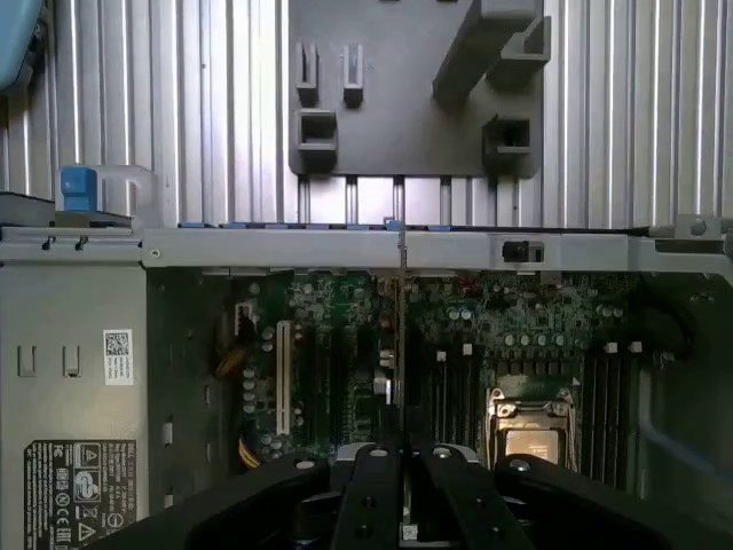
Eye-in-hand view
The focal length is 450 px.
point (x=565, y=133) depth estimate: 0.380 meters.
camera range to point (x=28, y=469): 0.203 meters.
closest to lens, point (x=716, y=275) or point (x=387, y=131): Point (x=716, y=275).
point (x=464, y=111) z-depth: 0.367 meters.
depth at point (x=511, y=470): 0.099 meters.
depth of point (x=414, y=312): 0.359 meters.
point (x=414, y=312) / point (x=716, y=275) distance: 0.194 meters.
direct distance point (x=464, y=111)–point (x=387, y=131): 0.065 meters.
